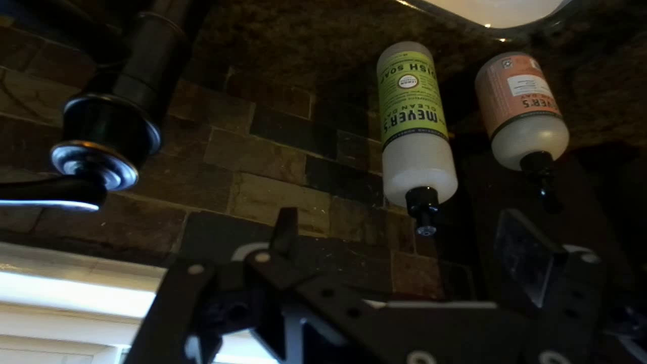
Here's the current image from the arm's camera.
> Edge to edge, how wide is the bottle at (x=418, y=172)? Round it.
Around 6 centimeters
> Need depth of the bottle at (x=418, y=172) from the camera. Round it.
Around 30 centimeters
